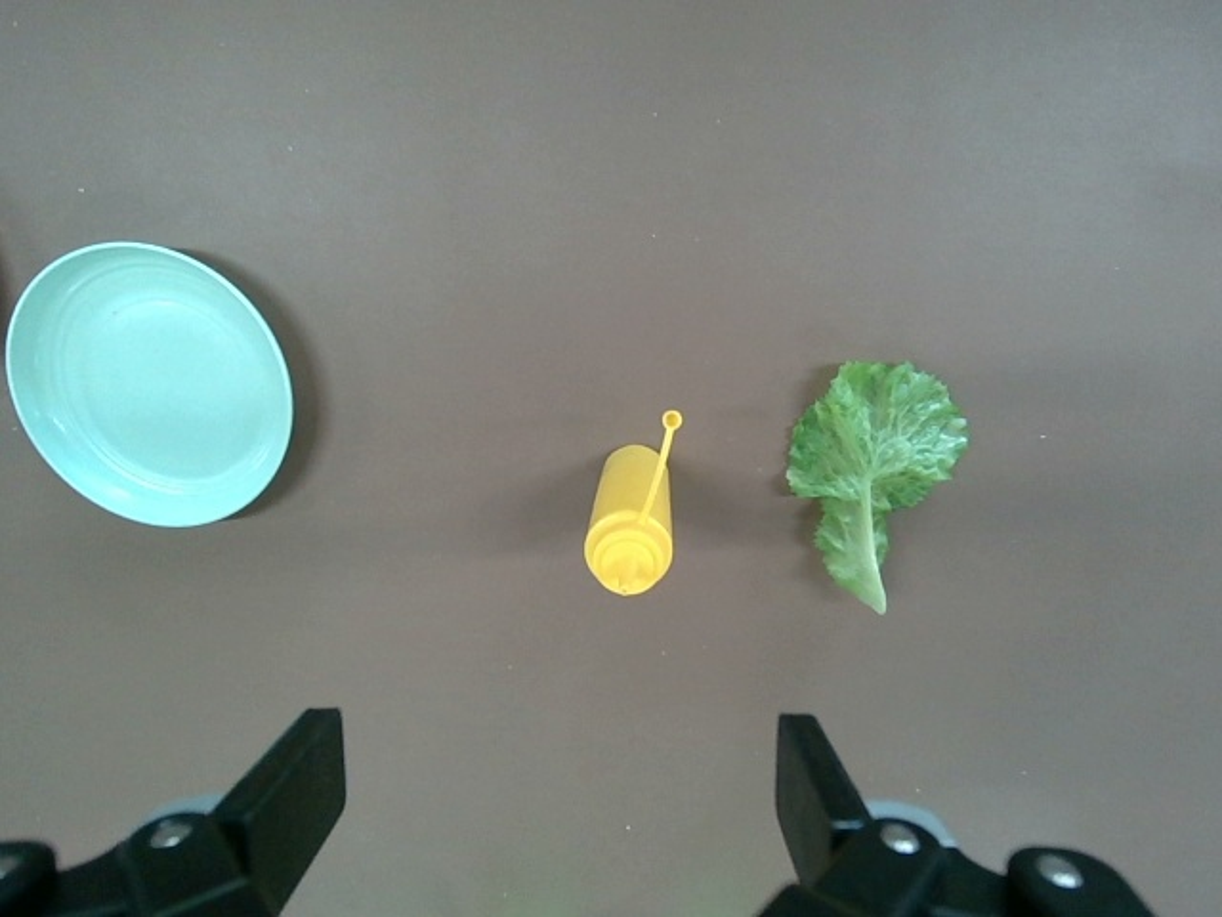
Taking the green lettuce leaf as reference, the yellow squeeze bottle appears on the left side in the photo.
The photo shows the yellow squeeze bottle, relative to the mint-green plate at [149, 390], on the right.
